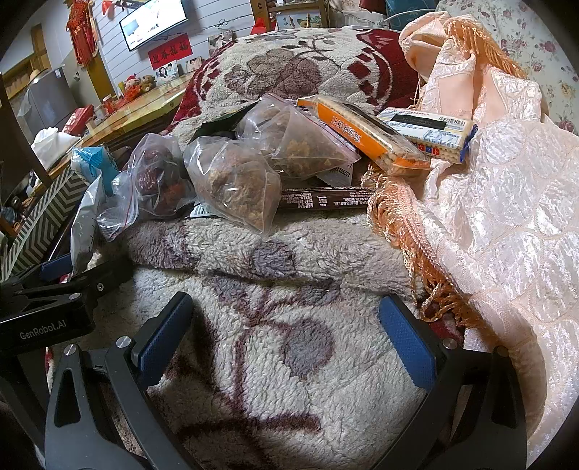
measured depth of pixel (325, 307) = 10.3 cm.
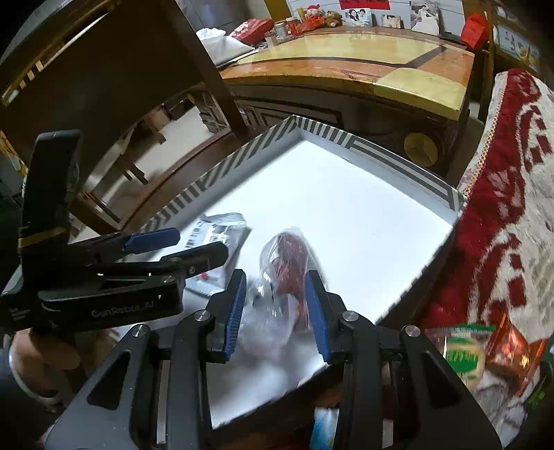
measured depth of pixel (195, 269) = 13.0 cm.
